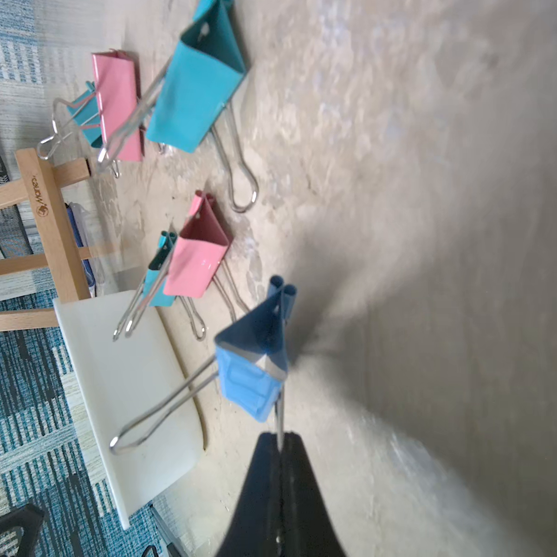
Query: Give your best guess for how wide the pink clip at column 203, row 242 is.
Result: 2.0 cm
